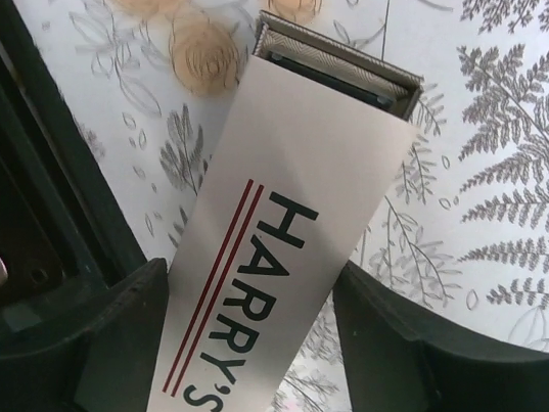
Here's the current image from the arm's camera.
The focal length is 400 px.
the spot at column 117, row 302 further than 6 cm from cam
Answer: yes
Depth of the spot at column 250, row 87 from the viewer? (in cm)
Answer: 11.8 cm
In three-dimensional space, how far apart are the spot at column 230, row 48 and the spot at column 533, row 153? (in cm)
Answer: 12.2 cm
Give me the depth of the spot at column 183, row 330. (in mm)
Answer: 140 mm
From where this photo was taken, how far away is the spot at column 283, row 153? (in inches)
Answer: 4.8 in
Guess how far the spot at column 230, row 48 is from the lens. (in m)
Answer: 0.153 m
